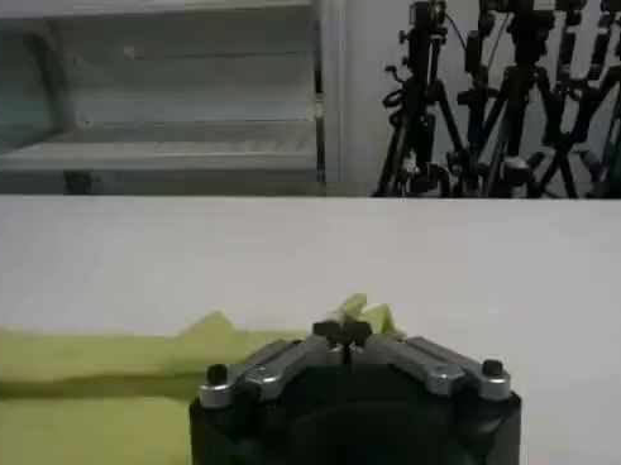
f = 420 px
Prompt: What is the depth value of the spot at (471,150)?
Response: roughly 110.4 centimeters

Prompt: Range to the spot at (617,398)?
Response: roughly 25.3 centimeters

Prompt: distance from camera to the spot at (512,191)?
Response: roughly 116.1 centimeters

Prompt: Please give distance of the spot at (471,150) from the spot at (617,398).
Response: roughly 94.0 centimeters

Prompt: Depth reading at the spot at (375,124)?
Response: roughly 146.8 centimeters

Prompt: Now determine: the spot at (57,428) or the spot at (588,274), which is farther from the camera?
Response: the spot at (588,274)

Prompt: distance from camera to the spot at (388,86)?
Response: roughly 141.2 centimeters

